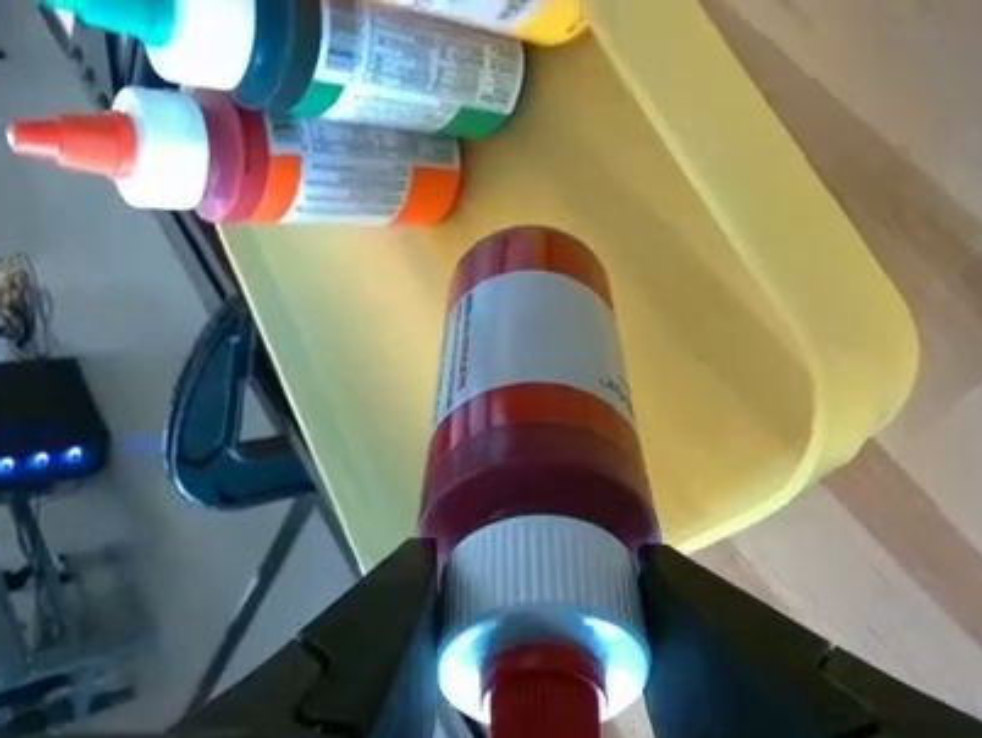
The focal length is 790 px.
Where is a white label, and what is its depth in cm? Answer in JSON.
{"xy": [533, 326], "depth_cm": 13.3}
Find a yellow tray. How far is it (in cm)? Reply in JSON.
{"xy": [746, 394], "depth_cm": 18.6}
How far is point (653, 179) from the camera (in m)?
0.196
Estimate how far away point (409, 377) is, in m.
0.240
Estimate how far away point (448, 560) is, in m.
0.106
